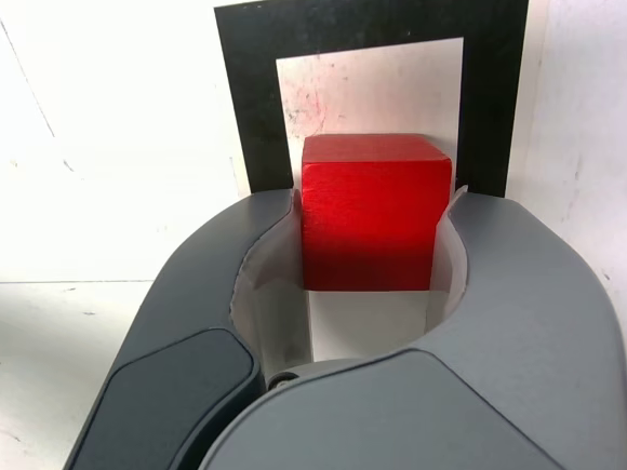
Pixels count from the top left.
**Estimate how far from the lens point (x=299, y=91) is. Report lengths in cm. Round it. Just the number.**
15

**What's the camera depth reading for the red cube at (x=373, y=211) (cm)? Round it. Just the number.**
11

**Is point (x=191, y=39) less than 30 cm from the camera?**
Yes.

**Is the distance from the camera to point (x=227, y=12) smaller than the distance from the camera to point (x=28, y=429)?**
Yes.

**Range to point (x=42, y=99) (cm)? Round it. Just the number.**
16

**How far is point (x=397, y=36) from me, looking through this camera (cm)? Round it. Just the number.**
14

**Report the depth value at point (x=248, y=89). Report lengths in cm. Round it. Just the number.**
15

